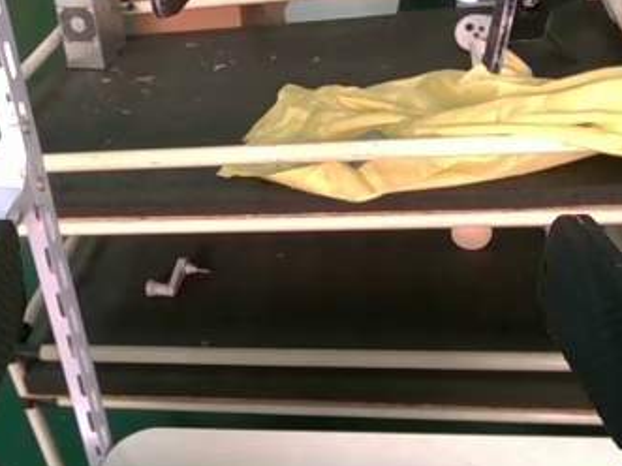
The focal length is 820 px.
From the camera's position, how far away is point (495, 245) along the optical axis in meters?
1.711

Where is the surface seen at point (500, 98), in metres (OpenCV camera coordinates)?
(0.254, -0.183, 1.131)

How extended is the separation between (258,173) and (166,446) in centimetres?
47.3

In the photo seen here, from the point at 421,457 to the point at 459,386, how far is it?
0.636 metres

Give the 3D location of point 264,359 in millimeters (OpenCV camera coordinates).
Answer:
(-82, 213, 1388)

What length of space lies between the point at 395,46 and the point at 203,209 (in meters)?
0.630

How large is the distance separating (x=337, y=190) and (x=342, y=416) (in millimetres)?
427

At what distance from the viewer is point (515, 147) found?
3.452 ft

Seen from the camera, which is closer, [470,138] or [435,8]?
[470,138]

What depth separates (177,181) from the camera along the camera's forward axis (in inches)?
47.45

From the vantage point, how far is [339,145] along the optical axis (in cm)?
110.2

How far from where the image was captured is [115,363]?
1.399 m

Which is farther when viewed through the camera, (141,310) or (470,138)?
(141,310)

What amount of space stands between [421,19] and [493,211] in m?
0.729

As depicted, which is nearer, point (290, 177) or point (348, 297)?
point (290, 177)

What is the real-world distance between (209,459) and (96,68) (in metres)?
1.027

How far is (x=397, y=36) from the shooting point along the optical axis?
162.2cm

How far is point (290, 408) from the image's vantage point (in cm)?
135.0

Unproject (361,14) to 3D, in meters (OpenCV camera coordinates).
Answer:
(0.108, -0.482, 1.797)

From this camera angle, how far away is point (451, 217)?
109.5 cm

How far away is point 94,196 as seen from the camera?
47.19 inches
